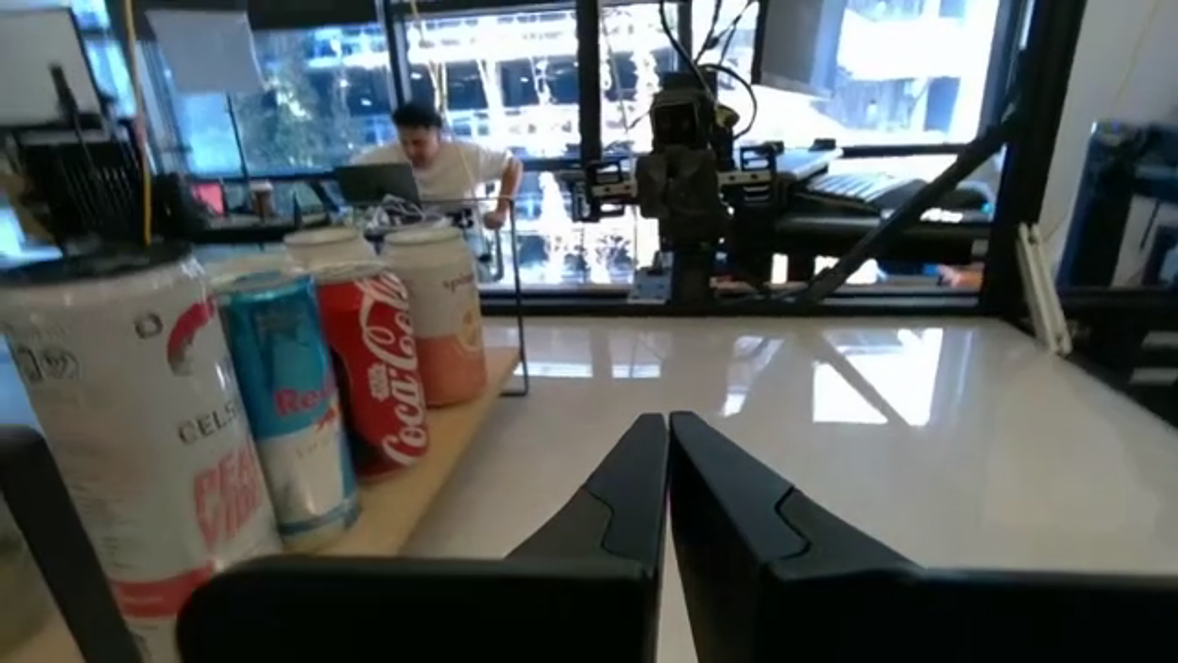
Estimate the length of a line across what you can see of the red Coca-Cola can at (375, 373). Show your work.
True size ≈ 11.9 cm
Opposite edges: (357, 264), (392, 473)
Size in the image = √((392 - 357)² + (473 - 264)²) = 212 px
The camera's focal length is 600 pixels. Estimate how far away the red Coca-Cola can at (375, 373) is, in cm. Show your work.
Depth = focal length · true size / size in the image = 600 · 11.9 / 212 = 33.7 cm
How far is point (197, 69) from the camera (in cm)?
273.7
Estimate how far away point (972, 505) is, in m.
0.38
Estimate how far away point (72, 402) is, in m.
0.18
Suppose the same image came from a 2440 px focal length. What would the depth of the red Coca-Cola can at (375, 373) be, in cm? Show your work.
Depth = focal length · true size / size in the image = 2440 · 11.9 / 212 = 137.0 cm
